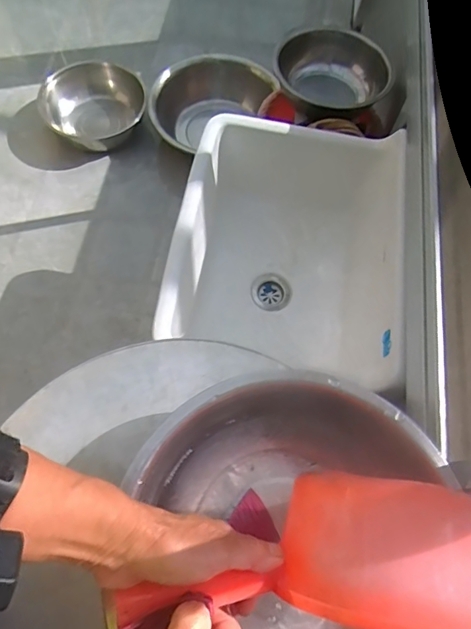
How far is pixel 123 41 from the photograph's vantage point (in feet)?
5.54

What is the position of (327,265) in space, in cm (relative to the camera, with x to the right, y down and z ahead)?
(21.5, -11.5, 102.6)

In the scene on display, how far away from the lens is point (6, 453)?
266 mm

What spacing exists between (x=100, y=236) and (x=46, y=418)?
0.87m

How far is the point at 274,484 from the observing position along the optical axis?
51.4cm

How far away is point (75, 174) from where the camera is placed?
1.39m

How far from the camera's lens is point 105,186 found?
1.41 m

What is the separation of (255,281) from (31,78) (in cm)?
115.0

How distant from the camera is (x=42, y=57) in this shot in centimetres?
153.6

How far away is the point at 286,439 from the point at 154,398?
17.2 centimetres

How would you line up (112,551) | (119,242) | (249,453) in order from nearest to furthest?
(112,551) < (249,453) < (119,242)

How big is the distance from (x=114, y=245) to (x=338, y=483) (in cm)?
113.2

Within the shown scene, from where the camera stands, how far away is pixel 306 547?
30.9 cm

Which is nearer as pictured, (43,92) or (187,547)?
(187,547)

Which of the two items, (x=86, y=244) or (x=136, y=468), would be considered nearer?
(x=136, y=468)

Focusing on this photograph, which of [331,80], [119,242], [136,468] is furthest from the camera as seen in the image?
[119,242]

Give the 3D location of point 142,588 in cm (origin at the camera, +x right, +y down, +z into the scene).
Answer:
(-6.3, 18.5, 29.7)

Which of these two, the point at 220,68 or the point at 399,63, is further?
the point at 220,68

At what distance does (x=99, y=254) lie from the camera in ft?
4.23

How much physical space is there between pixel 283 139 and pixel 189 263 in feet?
1.17

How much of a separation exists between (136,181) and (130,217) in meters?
0.14

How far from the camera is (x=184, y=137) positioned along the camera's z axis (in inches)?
63.85

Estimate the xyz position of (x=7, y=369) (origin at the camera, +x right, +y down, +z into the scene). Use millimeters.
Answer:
(-592, 142, 1147)
